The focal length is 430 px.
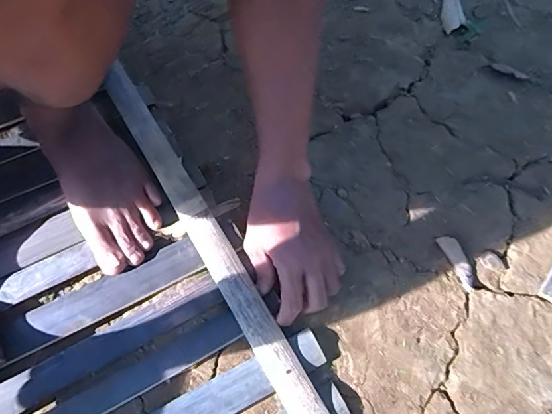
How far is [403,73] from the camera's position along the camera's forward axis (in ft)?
1.91

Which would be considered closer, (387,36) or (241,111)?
(241,111)

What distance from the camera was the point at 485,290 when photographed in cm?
47.2

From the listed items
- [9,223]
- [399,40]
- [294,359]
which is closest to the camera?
[294,359]

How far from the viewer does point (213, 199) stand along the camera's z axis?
1.603 feet

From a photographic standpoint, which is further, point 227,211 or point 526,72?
point 526,72

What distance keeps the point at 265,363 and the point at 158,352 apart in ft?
0.36

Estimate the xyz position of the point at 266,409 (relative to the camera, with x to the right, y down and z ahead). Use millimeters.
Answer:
(-10, 196, 415)

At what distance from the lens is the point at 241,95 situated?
560mm

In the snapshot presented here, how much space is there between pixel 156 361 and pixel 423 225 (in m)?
0.33

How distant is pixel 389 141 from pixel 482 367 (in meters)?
0.27

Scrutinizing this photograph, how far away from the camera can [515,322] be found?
460 mm

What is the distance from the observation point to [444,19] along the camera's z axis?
2.042ft

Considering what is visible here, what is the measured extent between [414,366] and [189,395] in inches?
8.80

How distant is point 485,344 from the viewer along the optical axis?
450 millimetres

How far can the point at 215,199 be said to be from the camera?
49.0 centimetres

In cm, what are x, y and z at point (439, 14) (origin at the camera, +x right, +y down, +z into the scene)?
(23.3, -27.5, 62.6)

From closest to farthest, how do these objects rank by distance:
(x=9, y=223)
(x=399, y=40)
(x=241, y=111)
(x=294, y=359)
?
1. (x=294, y=359)
2. (x=9, y=223)
3. (x=241, y=111)
4. (x=399, y=40)

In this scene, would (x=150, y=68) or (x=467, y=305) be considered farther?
(x=150, y=68)

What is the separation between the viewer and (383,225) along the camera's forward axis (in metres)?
0.49

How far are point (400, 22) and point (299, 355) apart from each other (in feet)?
1.59

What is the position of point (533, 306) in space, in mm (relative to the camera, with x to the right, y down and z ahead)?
(271, 105, 466)

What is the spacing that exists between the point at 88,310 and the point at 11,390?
3.80 inches
